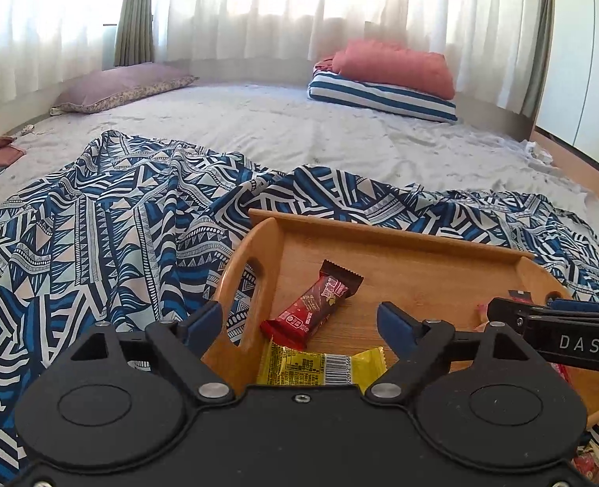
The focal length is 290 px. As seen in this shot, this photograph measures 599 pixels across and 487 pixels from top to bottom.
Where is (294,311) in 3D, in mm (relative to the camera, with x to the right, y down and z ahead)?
(-3, 48, 207)

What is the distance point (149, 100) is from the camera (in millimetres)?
908

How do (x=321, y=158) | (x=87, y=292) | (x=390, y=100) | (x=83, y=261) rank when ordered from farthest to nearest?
(x=390, y=100) > (x=321, y=158) > (x=83, y=261) > (x=87, y=292)

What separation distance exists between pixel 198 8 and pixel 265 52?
0.470 m

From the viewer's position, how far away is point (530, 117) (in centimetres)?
116.1

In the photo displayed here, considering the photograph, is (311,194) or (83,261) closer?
(83,261)

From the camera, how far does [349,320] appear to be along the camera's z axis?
225mm

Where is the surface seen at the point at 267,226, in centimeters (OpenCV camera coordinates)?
(-3.1, -1.6, 28.0)

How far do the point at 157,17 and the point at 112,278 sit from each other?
165.4 centimetres

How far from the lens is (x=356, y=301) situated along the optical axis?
242mm

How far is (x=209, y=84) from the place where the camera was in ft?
4.119

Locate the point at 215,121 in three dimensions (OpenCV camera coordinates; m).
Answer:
(-0.214, -0.310, 0.682)

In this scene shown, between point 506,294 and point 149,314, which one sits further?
point 506,294

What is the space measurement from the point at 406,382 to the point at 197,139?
60.9cm

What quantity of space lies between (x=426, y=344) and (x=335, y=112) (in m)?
0.939

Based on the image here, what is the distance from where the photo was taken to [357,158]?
1.800ft

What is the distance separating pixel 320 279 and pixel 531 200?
56.7cm

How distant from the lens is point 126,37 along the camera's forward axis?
102.3 cm

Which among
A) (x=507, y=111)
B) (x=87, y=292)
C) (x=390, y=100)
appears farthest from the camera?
(x=507, y=111)

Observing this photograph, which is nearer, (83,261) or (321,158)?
(83,261)

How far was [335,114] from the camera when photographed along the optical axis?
86.7 centimetres

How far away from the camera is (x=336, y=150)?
0.579m

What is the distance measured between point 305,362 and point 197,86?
143.3cm
